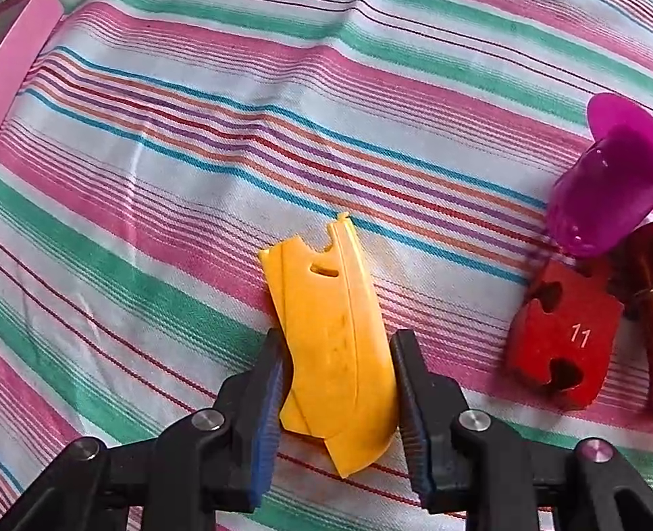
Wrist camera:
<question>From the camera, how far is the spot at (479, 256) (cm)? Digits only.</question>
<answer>13.3</answer>
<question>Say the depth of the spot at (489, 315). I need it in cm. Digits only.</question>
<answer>12.6</answer>
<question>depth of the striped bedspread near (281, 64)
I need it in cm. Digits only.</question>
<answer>16.6</answer>
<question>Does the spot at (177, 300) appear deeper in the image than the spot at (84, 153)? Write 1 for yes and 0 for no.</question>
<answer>0</answer>
